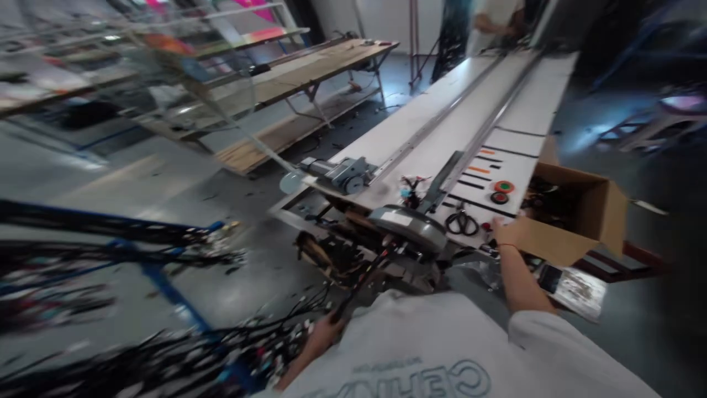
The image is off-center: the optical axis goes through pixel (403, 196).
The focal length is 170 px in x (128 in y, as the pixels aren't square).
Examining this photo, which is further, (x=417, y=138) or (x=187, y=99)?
(x=187, y=99)

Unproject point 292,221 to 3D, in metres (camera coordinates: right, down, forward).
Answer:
(-0.426, 0.125, 0.670)

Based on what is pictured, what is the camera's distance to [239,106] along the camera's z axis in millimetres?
1051

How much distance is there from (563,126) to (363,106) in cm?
254.0

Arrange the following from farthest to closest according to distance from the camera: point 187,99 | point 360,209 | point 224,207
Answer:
1. point 224,207
2. point 187,99
3. point 360,209

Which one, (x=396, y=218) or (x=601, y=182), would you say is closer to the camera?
(x=396, y=218)

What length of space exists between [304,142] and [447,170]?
96.09 inches

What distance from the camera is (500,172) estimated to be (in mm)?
714

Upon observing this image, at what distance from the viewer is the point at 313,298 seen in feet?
3.790

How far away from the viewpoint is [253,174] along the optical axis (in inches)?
73.38

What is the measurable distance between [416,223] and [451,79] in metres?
1.610

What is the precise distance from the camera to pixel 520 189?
65.9cm

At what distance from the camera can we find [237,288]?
4.300 ft

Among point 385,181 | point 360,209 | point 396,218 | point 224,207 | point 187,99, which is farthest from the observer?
point 224,207

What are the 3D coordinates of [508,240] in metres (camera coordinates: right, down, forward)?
(0.294, 0.160, 0.491)

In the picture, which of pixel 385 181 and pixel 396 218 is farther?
pixel 385 181

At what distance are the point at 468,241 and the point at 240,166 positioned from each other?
7.994 ft

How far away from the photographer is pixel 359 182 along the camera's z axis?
24.63 inches

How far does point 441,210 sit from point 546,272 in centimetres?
93.8

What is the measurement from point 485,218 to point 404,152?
0.495 metres

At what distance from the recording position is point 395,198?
0.648 metres

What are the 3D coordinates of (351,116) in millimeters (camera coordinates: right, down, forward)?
(-737, -1480, 2442)

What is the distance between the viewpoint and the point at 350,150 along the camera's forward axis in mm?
860
